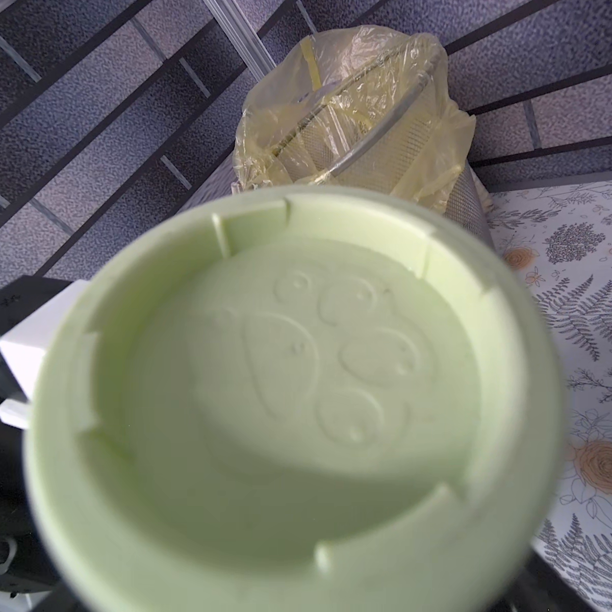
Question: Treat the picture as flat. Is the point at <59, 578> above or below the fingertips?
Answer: Below.

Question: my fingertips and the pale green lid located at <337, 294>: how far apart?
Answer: 5.9 cm.

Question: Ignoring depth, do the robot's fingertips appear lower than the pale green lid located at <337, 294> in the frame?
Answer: Yes.

